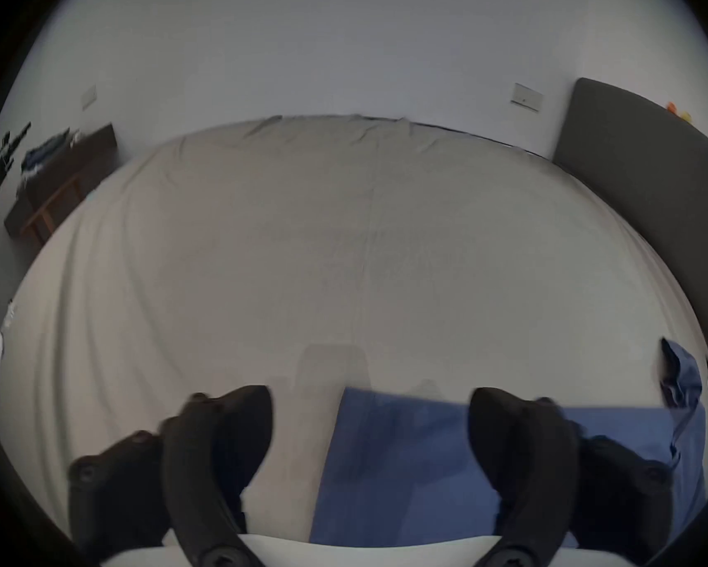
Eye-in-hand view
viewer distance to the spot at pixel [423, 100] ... 71.6 cm
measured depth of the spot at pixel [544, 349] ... 16.3 cm
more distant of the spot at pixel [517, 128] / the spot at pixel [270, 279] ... the spot at pixel [517, 128]
